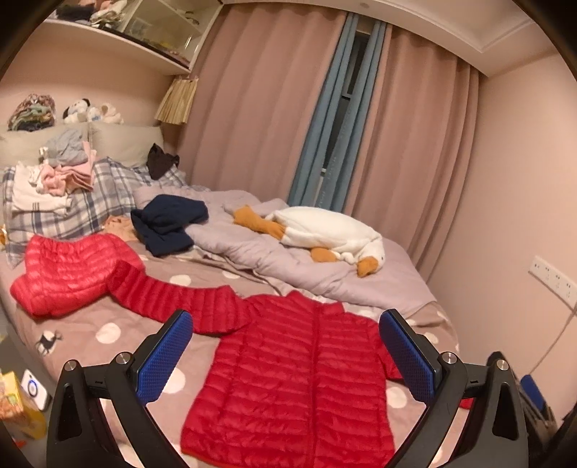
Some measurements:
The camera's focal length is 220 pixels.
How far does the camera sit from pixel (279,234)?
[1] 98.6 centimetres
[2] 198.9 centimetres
1
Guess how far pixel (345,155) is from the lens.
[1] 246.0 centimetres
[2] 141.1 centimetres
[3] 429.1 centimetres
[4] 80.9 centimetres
2
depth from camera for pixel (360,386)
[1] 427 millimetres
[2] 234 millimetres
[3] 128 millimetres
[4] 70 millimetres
1
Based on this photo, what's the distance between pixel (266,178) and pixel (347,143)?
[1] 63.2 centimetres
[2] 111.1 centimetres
1
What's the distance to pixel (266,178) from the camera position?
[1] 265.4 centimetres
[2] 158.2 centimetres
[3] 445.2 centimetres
2
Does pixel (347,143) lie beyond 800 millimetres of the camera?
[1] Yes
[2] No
1
